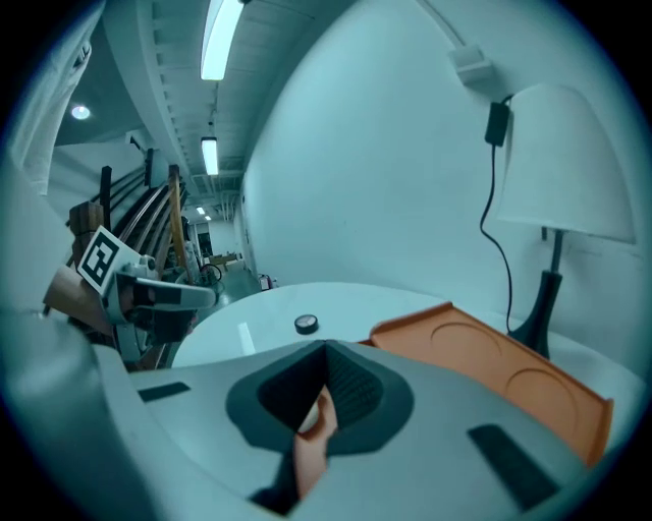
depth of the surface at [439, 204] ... 31.6 cm
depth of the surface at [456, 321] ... 16.1 cm
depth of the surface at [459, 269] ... 30.5 cm
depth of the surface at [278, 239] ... 136.0 cm
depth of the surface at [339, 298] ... 42.9 cm
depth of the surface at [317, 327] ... 30.2 cm
